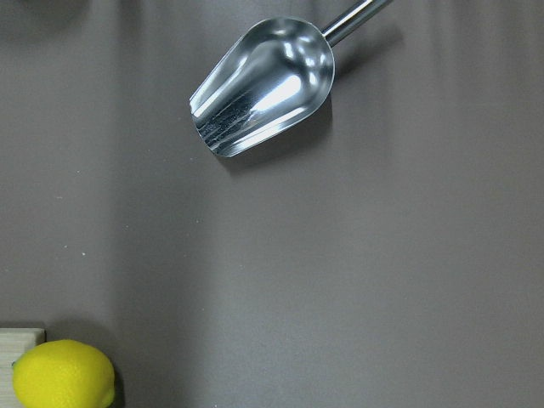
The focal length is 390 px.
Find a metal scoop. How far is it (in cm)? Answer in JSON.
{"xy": [263, 86], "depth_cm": 36.2}
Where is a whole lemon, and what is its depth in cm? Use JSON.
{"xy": [60, 375], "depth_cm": 33.5}
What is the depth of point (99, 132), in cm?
39.5
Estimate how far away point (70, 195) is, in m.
0.394
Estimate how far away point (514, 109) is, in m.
0.386
